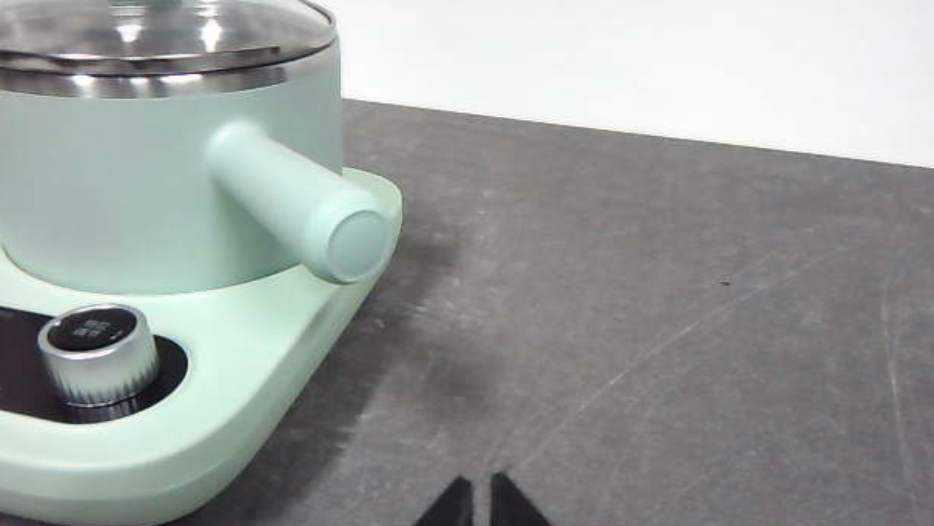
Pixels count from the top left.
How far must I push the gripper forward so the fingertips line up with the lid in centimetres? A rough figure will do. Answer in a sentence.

In the pointing direction, the distance still to close between the jaws and the lid is 18 centimetres.

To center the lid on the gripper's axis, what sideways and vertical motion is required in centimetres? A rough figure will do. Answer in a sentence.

Getting the TCP in line with the lid takes 13 centimetres left and 9 centimetres up.

